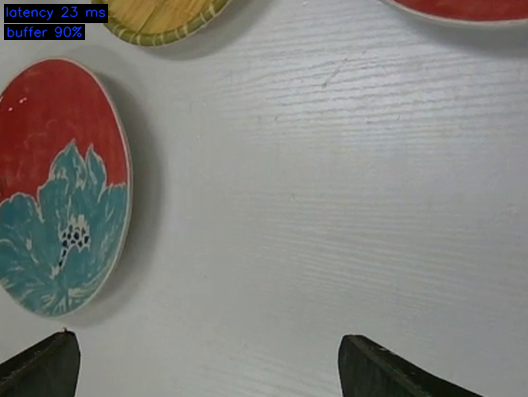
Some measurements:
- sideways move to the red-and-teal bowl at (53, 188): 13.2 cm left
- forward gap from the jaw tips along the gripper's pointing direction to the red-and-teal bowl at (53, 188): 26.1 cm
